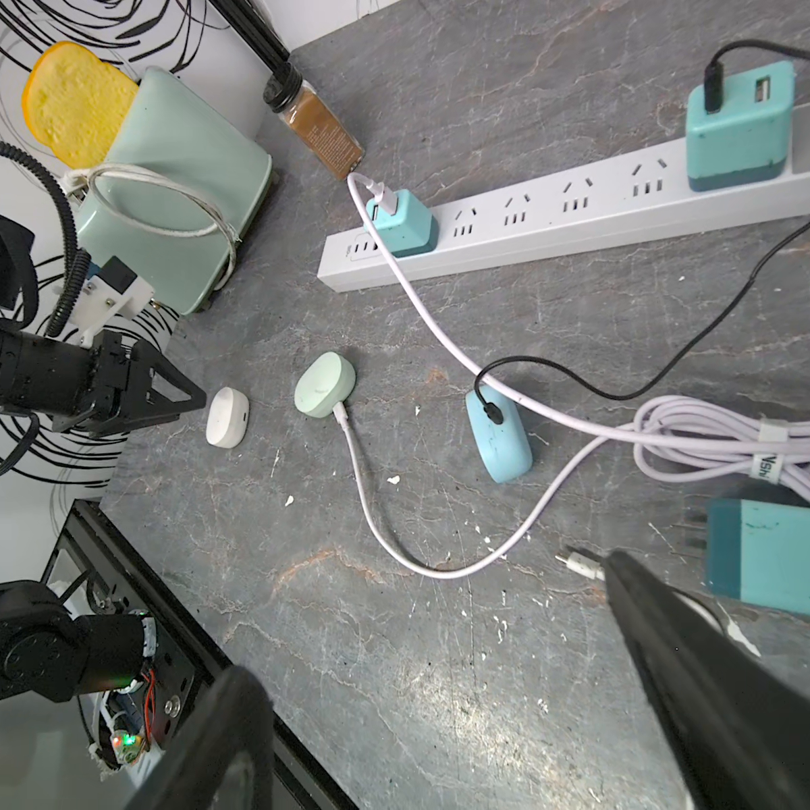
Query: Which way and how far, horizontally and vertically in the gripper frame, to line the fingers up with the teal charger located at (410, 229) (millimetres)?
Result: left by 7 millimeters and up by 43 millimeters
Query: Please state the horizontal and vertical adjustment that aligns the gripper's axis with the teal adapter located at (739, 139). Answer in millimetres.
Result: right by 164 millimeters and up by 97 millimeters
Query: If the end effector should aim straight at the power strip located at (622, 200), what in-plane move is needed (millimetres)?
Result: right by 132 millimeters and up by 66 millimeters
